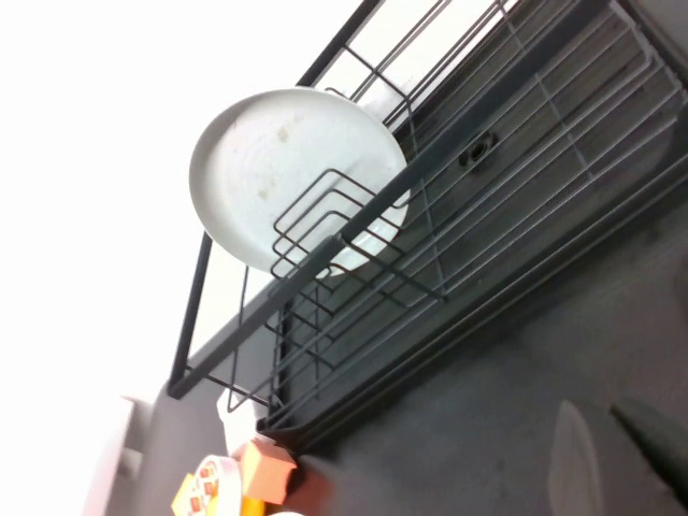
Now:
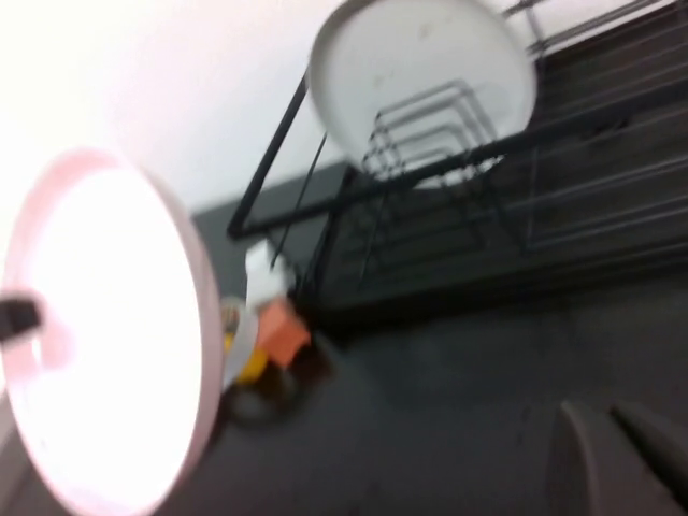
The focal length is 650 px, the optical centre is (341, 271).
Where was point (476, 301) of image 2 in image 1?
[424, 366]
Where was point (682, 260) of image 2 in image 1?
[583, 252]
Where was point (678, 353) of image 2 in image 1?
[610, 344]
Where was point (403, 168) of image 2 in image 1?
hidden
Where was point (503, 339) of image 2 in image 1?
[458, 394]
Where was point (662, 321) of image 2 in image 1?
[586, 319]
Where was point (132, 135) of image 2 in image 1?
[87, 334]
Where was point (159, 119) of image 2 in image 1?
[104, 310]
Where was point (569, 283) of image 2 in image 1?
[495, 315]
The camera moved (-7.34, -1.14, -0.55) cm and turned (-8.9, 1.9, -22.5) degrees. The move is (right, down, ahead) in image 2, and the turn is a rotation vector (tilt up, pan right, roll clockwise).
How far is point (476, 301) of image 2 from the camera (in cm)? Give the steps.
In image 1: (424, 366)
Lens distortion: small
With the camera's turn undone = (424, 366) rotated by (8.9, -1.9, 22.5) degrees = (379, 287)
Parallax in x = 379 - 476 = -97 px
Pixels from centre = 379 - 341 = 38 px
Depth = (focal length · move right - pixels from centre · move ahead) / parallax = (650 · (-7.34) - 38 · (-0.55)) / (-97) = (-4771 - (-20.9)) / (-97) = -4750.1 / (-97) = 49.0 cm
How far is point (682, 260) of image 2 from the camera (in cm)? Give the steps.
In image 1: (583, 252)
Lens distortion: small
With the camera's turn undone = (583, 252) rotated by (8.9, -1.9, 22.5) degrees = (569, 243)
Parallax in x = 569 - 682 = -113 px
Pixels from centre = 569 - 341 = 228 px
Depth = (focal length · move right - pixels from centre · move ahead) / parallax = (650 · (-7.34) - 228 · (-0.55)) / (-113) = (-4771 - (-125.4)) / (-113) = -4645.6 / (-113) = 41.1 cm
